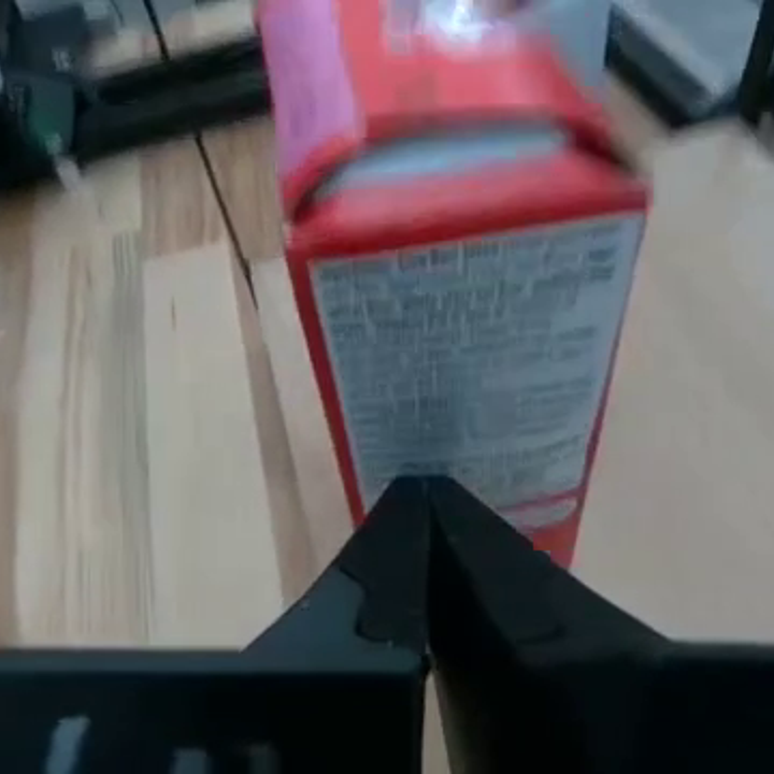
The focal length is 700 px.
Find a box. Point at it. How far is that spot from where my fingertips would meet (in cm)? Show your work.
Where the fingertips would meet: at (416, 509), depth ≈ 10.9 cm
Box: at (465, 194), depth ≈ 8.1 cm
Forward = object depth - fingertip depth = 8.1 - 10.9 = -2.8 cm
Right of the fingertips ≈ 0.3 cm
Down from the fingertips ≈ -4.1 cm
Straight-line distance = √(forward² + right² + down²) = √((-2.8)² + 0.3² + (-4.1)²) = 5.0 cm
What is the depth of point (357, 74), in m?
0.09
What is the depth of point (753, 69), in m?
0.27
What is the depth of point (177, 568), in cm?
23.8
